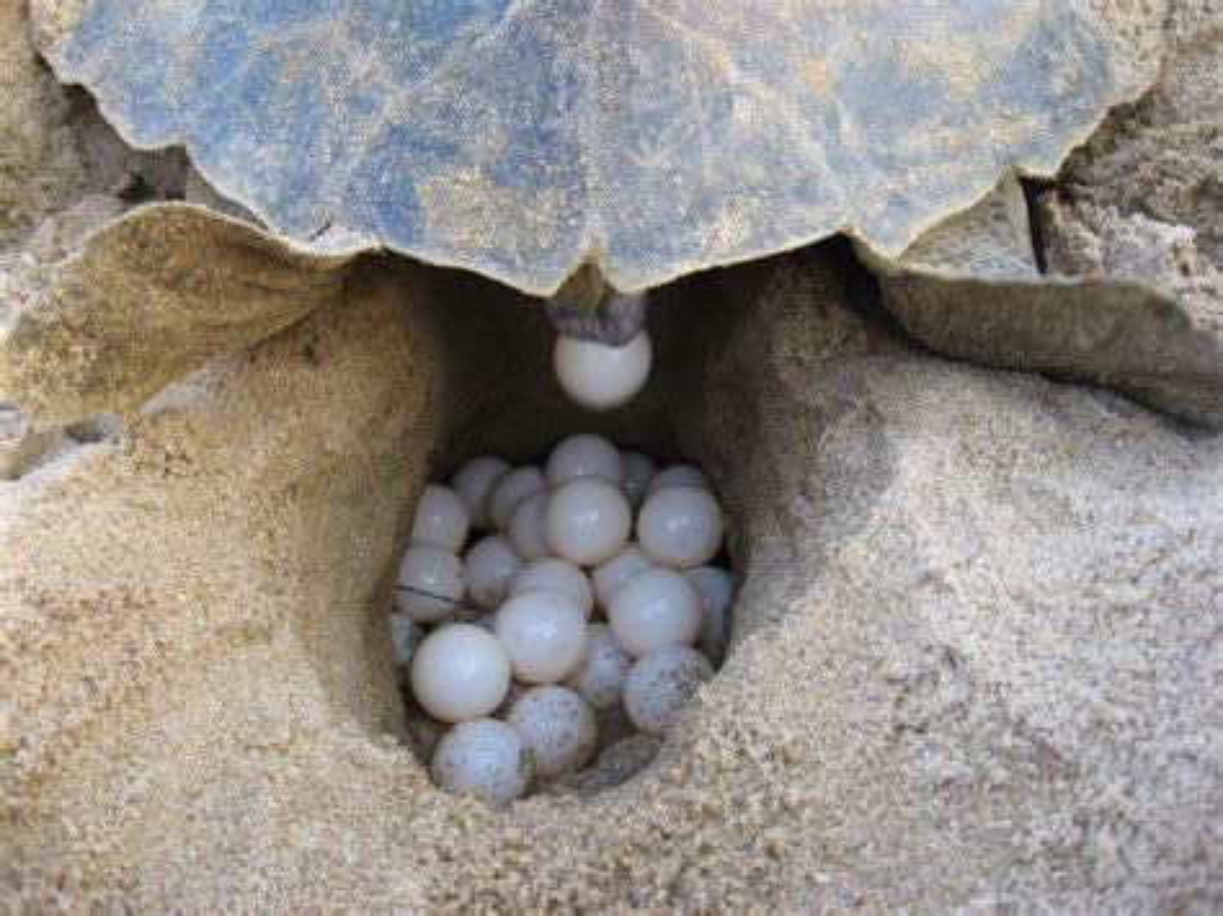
<question>I'd like to know the width of the clutch of eggs.</question>
<answer>~0.149 m.</answer>
<question>Sanity check: how long is the white turtle egg near [713, 607] really?</question>
<answer>~0.042 m.</answer>
<question>How far is the white turtle egg near [713, 607] away from the clutch of eggs near [558, 607]?</question>
<answer>~0.071 m.</answer>
